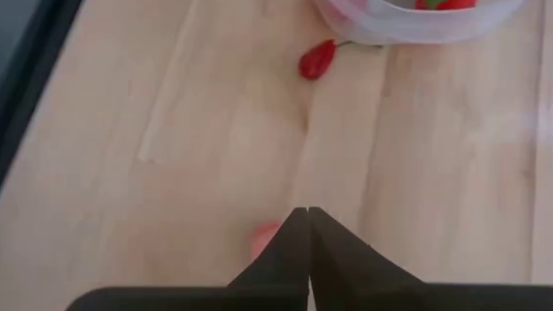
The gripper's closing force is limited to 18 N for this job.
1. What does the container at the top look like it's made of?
Translucent plastic
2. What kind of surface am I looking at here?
A light wood-look surface
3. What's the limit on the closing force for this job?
18 N
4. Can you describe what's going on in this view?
A small red pepper-like item with a stem lies on a pale wooden surface, next to a translucent container holding something red and green. At the bottom, the dark gripper partly hides a pinkish-red object. The picture is rather blurry.
5. Find the distance between the surface at (349, 218) and the camera. Roughly is fine.
Roughly 19 centimeters
6. how far is it the red pepper located at (318, 59) to the surface at (468, 118)
Roughly is fine.
Roughly 12 centimeters
